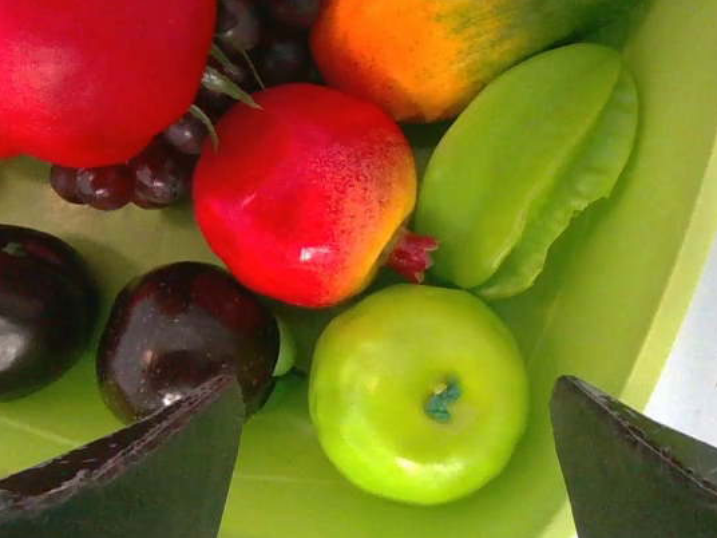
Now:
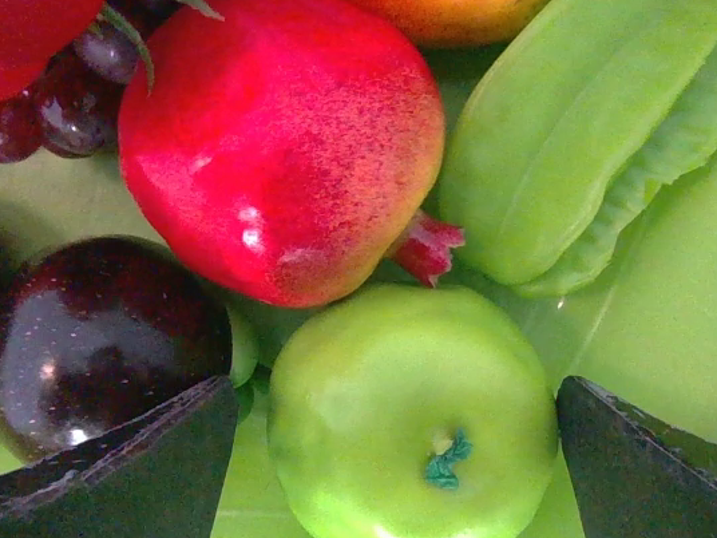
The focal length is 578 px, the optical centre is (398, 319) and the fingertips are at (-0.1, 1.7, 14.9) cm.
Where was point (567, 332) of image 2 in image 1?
[527, 328]
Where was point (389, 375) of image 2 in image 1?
[399, 338]
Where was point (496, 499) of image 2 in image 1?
[480, 434]
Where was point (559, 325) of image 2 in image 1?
[520, 323]
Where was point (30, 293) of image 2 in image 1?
[129, 298]
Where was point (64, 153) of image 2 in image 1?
[147, 204]
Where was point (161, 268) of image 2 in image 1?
[224, 282]
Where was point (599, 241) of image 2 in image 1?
[533, 254]
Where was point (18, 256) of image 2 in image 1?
[110, 284]
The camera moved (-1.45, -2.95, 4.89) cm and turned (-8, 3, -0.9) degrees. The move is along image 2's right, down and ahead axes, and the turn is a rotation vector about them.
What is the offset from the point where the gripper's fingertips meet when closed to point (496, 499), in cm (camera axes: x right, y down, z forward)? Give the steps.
Same point in image 1: (480, 434)
Lens distortion: small
With the camera's turn undone = (480, 434) rotated by (8, -3, 0.9) degrees = (447, 352)
Shift in y = 352 − 499 = -147 px
Pixels from centre = 352 − 319 = 33 px
Depth = (focal length × move down − pixels from centre × move ahead) ÷ shift = (578 × (-2.95) − 33 × 4.89) ÷ (-147) = (-1705.1 − 161.37) ÷ (-147) = -1866.47 ÷ (-147) = 12.7 cm
Right of the camera = (x − centre x) × depth ÷ focal length = (496 − 398) × 12.7 ÷ 578 = 2.2 cm
Down from the camera = (y − centre y) × depth ÷ focal length = (499 − 319) × 12.7 ÷ 578 = 4.0 cm
From the fingertips = (right, down, depth) − fingertips = (2.2, 4.0, 12.7) − (-0.1, 1.7, 14.9) = (2.3, 2.3, -2.2) cm
Between the fingers? maybe
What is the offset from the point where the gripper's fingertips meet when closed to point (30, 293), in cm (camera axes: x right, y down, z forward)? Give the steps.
Same point in image 1: (129, 298)
Lens distortion: small
With the camera's turn undone = (129, 298) rotated by (8, -3, 0.9) degrees = (88, 210)
Shift in y = 210 − 293 = -83 px
Pixels from centre = 210 − 319 = -109 px
Depth = (focal length × move down − pixels from centre × move ahead) ÷ shift = (578 × (-2.95) − (-109) × 4.89) ÷ (-83) = (-1705.1 − (-533.01)) ÷ (-83) = -1172.09 ÷ (-83) = 14.1 cm
Right of the camera ≈ -9.1 cm
Down from the camera ≈ -0.6 cm
From the fingertips = (right, down, depth) − fingertips = (-9.1, -0.6, 14.1) − (-0.1, 1.7, 14.9) = (-9.0, -2.3, -0.8) cm
Between the fingers? no
